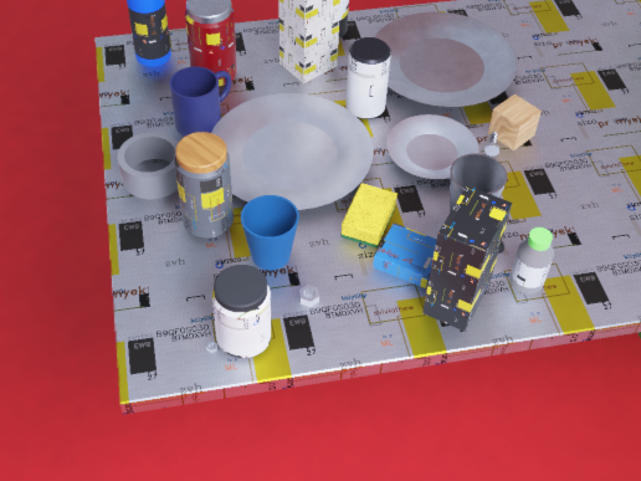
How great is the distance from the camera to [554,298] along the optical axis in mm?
1288

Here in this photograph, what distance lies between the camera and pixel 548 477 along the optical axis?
6.748ft

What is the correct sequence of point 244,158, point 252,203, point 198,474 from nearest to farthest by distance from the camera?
point 252,203 < point 244,158 < point 198,474

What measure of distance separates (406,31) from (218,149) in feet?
1.830

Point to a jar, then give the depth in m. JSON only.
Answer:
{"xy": [211, 32], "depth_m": 1.461}

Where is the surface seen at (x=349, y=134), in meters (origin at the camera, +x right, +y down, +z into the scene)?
(0.047, -0.170, 1.472)

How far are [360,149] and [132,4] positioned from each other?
1.464 ft

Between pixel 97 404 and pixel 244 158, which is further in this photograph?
pixel 97 404

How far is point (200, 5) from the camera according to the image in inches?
57.45

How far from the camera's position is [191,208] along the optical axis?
128.9 centimetres

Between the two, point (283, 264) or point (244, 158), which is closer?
point (283, 264)

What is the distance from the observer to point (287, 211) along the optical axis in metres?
1.290

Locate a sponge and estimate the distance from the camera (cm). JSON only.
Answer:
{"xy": [369, 215], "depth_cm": 133.6}

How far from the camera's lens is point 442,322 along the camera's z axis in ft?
4.123

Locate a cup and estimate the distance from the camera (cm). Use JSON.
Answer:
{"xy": [270, 224], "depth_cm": 131.8}

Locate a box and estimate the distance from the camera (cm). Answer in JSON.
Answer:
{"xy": [465, 256], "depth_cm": 114.0}

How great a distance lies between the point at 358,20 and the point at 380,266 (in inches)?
22.95

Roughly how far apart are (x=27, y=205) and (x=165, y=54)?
1.118 metres

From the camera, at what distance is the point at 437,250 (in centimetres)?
115.7

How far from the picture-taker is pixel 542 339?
4.108ft

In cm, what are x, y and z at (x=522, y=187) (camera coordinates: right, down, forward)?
(31.3, -8.3, 142.4)
